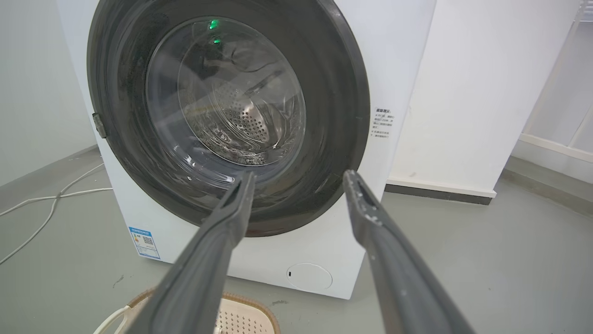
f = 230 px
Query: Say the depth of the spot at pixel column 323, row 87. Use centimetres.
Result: The spot at pixel column 323, row 87 has a depth from the camera of 32.0 centimetres.
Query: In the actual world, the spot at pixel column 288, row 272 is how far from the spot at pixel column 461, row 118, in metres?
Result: The Euclidean distance from the spot at pixel column 288, row 272 to the spot at pixel column 461, row 118 measures 0.812 metres.
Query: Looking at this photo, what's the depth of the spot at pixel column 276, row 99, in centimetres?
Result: From where the picture was taken, the spot at pixel column 276, row 99 is about 41.1 centimetres away.
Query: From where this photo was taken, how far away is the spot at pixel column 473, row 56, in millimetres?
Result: The spot at pixel column 473, row 56 has a depth from the camera of 733 millimetres.
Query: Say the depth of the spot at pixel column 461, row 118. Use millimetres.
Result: From the viewpoint of this photo, the spot at pixel column 461, row 118 is 833 millimetres away.
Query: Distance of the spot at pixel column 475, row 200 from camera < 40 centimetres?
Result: no
